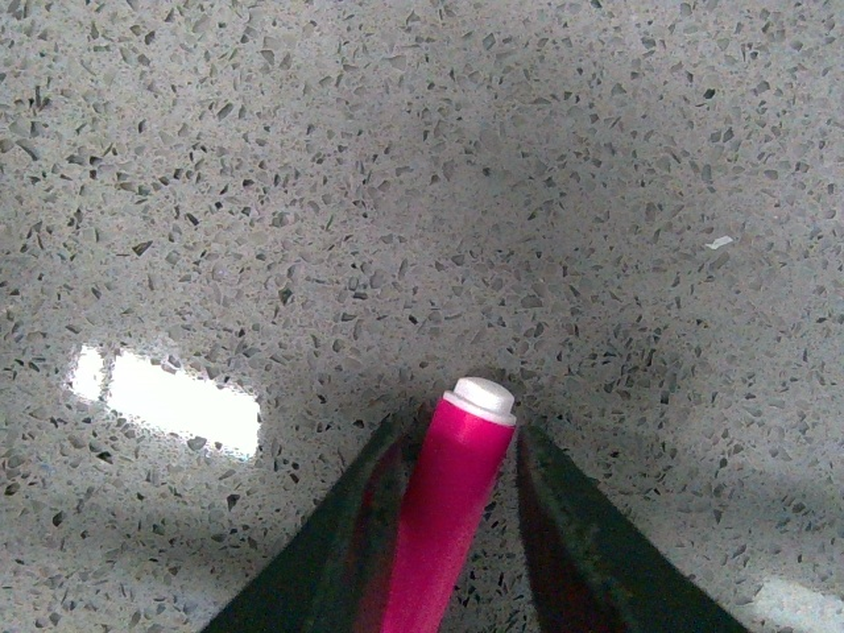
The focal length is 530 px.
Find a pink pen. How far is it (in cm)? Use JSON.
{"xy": [472, 425], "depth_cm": 9.3}
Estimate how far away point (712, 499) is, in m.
0.11
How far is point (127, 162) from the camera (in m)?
0.10
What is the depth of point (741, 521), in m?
0.11
